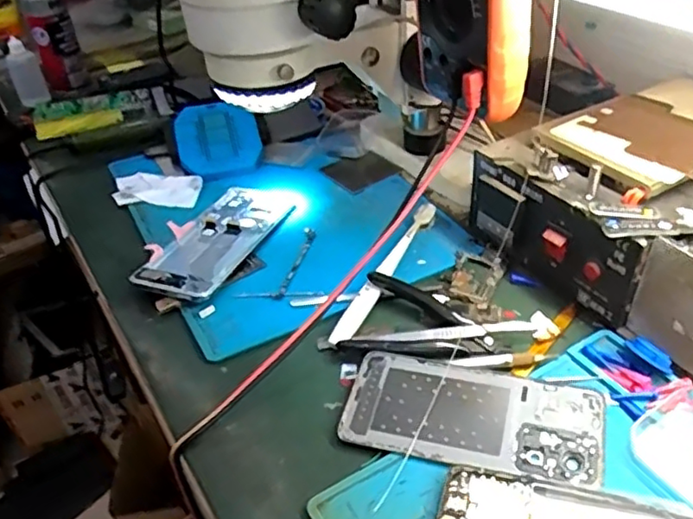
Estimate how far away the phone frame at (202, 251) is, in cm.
55.4
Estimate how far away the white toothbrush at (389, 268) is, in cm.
51.0
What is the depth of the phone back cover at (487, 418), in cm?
39.2
